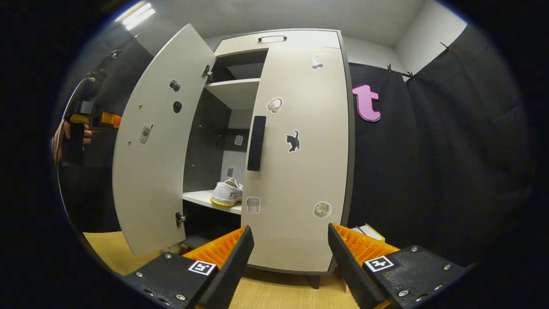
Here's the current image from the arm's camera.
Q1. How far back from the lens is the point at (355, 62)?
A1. Approximately 126 cm

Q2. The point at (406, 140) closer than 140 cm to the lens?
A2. Yes

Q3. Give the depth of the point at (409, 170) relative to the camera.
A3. Approximately 66 cm

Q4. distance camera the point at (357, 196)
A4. Approximately 74 cm

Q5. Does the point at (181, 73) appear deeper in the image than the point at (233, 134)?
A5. No

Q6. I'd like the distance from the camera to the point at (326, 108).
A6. Approximately 40 cm

